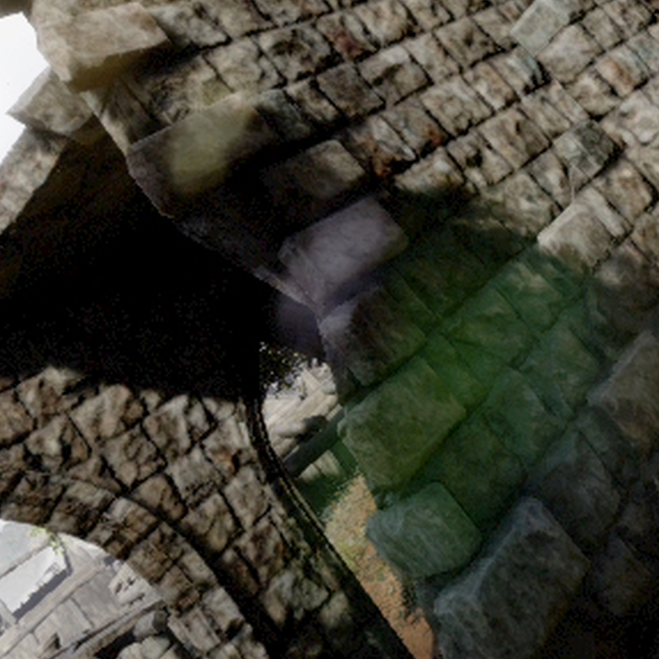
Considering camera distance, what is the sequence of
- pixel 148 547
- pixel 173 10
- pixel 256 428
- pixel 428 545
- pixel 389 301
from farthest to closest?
pixel 256 428 > pixel 148 547 > pixel 173 10 > pixel 389 301 > pixel 428 545

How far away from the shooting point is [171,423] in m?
6.53

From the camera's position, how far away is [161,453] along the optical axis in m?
6.39

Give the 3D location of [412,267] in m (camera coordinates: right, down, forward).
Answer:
(0.44, -0.37, 4.14)

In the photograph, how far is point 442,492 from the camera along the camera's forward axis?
3.53 meters

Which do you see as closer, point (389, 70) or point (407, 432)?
point (407, 432)

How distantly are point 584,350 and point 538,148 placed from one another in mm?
1593

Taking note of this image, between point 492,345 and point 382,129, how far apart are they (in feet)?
4.88

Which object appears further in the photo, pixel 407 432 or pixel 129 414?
pixel 129 414

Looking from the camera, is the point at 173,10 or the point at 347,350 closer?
the point at 347,350

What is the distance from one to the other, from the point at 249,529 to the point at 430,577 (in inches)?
124

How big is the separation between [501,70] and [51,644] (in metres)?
16.4

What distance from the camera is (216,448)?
6.65m

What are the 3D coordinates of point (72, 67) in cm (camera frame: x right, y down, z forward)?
(-133, -134, 351)

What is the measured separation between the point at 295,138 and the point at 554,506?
89.9 inches

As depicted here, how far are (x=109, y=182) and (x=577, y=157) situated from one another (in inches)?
134

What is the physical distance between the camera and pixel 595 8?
19.3 ft

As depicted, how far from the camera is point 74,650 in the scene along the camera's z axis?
468 inches

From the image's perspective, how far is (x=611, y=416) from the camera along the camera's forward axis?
14.0 ft

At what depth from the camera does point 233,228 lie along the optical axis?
150 inches

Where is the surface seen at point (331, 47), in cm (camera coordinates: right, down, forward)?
(1, -190, 471)

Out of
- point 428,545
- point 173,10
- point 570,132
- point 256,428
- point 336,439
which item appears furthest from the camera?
point 336,439

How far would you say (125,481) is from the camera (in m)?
6.15
